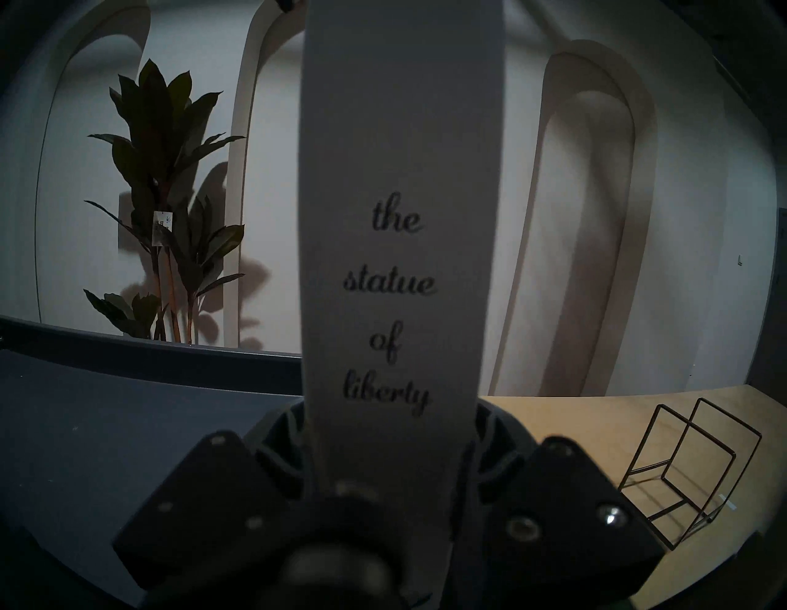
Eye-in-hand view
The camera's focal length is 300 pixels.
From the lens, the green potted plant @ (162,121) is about 810 mm away.
